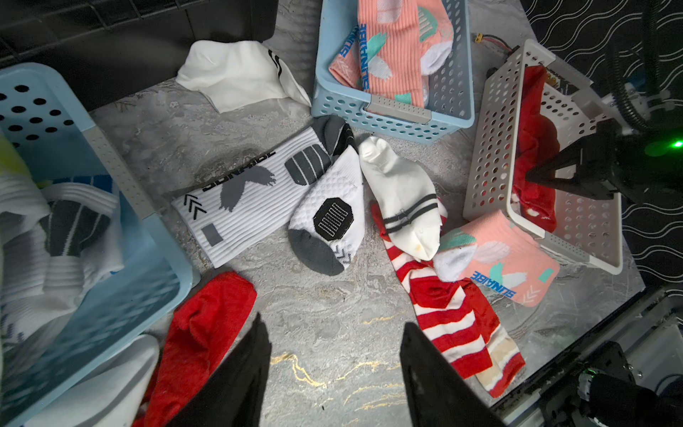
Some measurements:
From the viewpoint of this photo, the red-white striped sock located at column 446, row 317 is 315 millimeters away.
Looking through the camera, the white-and-black sock located at column 259, row 199 is about 290 millimeters away.
The range from the camera to the plain white sock located at column 236, row 73 is 307 millimeters.
